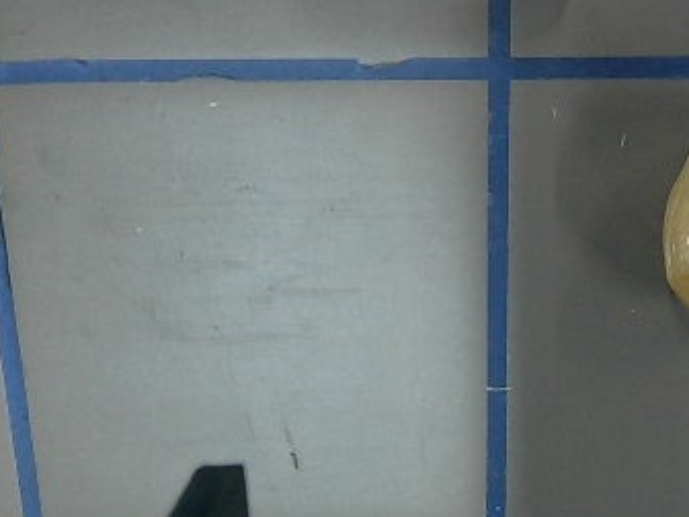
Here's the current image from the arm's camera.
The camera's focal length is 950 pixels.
depth of the surface at (605,206): 17.0 in.
depth reading for the surface at (675,474): 17.6 in.
the surface at (638,442) camera range: 17.6 in.
the surface at (605,206)–the surface at (271,302) distance: 6.5 in.
